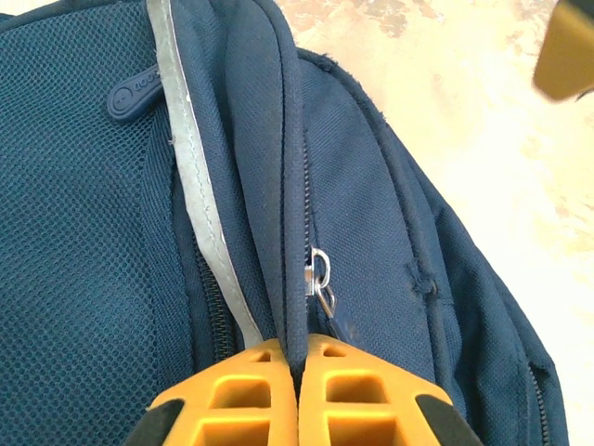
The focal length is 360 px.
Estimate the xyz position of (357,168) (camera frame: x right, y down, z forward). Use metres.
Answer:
(0.024, -0.020, 0.137)

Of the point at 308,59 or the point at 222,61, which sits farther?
the point at 308,59

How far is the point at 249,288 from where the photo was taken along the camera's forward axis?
9.9 cm

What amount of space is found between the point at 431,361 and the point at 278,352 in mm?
66

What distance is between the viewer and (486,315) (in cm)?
14.5

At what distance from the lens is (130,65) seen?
133mm

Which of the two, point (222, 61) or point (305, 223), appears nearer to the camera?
point (305, 223)

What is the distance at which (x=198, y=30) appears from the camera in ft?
0.398

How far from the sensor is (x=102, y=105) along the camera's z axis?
0.132 m

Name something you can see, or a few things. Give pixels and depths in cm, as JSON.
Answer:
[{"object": "student bag", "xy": [83, 232], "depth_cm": 12.2}]

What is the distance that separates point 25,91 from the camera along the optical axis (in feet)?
0.438

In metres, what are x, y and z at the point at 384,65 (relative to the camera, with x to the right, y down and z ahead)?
(0.077, -0.131, 0.305)

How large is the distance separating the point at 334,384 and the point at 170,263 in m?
0.068

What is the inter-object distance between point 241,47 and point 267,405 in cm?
9.8

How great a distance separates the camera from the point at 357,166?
0.137 meters

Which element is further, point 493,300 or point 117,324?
point 493,300

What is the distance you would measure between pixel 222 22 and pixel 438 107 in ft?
0.716

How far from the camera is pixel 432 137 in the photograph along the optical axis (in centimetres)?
27.3
